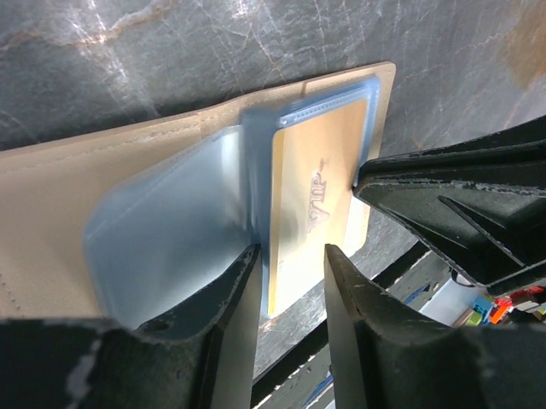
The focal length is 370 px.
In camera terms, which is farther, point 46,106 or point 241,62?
point 241,62

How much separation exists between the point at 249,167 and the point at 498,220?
111 millimetres

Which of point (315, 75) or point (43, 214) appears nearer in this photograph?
point (43, 214)

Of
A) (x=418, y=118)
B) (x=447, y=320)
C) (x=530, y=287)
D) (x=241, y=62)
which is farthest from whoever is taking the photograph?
(x=447, y=320)

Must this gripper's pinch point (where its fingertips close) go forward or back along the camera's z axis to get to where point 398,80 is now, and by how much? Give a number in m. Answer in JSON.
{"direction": "forward", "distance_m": 0.022}

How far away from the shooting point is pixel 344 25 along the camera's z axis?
132mm

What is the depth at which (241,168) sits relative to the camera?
0.127 m

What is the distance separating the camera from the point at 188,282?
0.434ft

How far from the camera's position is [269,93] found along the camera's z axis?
0.123m

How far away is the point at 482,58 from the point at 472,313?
0.699 m

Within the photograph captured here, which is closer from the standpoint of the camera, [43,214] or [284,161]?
[43,214]

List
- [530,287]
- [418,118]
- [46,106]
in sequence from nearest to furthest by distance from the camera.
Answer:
[46,106] → [530,287] → [418,118]

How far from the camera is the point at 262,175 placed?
0.127 metres

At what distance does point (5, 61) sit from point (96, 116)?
20 mm

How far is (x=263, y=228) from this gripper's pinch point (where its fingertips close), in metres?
0.018

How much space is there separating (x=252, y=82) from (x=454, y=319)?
687 millimetres

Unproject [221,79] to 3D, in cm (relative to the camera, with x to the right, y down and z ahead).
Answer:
(-1.5, -3.7, 11.0)

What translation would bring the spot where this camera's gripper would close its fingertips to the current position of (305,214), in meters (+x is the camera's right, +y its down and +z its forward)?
(0.005, -0.015, 0.002)

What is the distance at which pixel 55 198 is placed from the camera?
0.093m

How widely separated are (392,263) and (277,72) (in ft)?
0.760

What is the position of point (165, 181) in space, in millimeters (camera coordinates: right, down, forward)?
(-31, -7, 110)

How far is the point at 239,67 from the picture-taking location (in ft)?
0.367

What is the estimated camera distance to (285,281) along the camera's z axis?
163mm

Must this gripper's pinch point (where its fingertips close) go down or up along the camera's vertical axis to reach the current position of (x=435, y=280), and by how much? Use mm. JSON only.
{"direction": "down", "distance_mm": 67}

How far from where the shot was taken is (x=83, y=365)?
0.107 ft

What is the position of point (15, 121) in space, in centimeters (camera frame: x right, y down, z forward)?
(-5.5, -1.8, 8.3)

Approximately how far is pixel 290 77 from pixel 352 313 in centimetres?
8.3
